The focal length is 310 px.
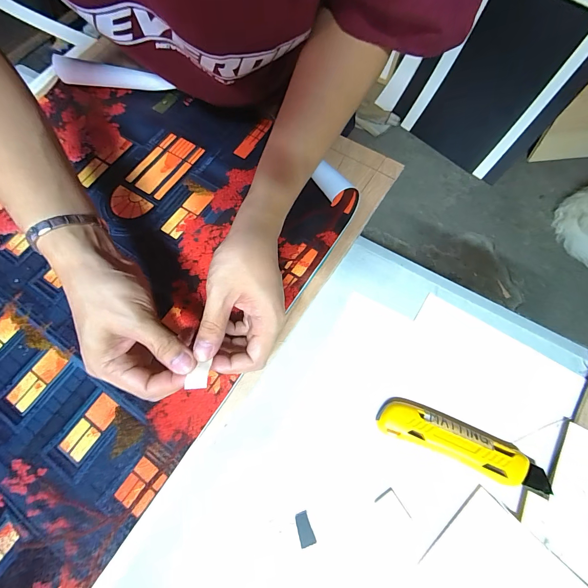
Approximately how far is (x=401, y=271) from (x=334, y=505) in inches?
9.80

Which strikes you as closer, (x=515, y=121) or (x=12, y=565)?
(x=12, y=565)

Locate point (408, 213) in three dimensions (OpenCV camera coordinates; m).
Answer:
(0.463, -0.324, 1.237)

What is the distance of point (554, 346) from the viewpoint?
0.320 meters

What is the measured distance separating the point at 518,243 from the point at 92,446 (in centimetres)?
140.6

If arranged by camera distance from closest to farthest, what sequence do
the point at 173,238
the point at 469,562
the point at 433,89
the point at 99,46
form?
1. the point at 469,562
2. the point at 173,238
3. the point at 99,46
4. the point at 433,89

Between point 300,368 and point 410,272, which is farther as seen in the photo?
point 410,272

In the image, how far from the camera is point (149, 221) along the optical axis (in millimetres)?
385

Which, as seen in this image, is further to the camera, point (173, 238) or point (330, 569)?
point (173, 238)

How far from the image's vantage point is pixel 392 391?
0.312 metres

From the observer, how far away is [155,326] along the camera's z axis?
0.241 m

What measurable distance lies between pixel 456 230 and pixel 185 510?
49.57 inches

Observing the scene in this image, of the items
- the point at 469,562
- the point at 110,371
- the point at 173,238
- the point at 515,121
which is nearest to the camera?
the point at 110,371

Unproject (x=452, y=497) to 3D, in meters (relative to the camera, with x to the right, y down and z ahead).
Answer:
(0.144, 0.185, 0.279)

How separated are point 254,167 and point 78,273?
25.7 cm

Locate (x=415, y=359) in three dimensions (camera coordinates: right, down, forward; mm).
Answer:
(129, 69, 324)

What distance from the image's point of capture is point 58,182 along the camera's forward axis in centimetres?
25.2

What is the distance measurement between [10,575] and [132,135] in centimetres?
49.7

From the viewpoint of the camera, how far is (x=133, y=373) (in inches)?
9.43

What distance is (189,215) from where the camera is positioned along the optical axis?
383mm

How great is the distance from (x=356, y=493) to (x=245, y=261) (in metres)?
0.234

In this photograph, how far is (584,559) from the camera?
0.249 meters

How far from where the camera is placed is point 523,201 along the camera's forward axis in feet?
4.151
